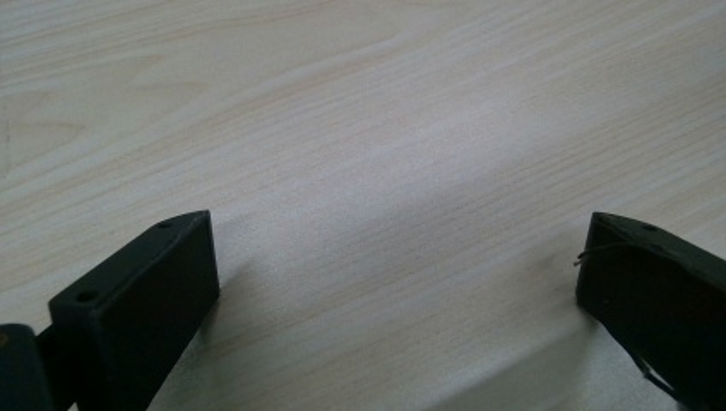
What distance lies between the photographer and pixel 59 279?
11.3 centimetres

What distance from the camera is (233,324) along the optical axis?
10.6 centimetres

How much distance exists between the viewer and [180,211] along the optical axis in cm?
12.2

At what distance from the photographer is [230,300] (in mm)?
109

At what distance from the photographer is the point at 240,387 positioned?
0.099 metres

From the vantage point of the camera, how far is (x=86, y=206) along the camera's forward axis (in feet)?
0.404

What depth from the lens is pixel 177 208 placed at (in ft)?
0.403

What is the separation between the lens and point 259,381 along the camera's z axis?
0.327 ft
